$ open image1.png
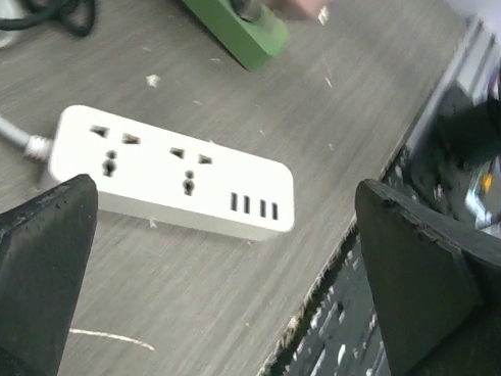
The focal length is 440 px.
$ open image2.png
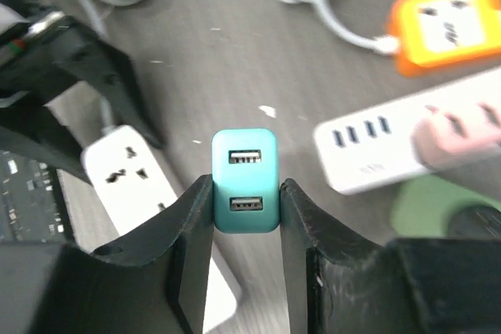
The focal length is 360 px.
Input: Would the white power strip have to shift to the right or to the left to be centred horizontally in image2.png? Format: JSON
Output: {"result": "right"}
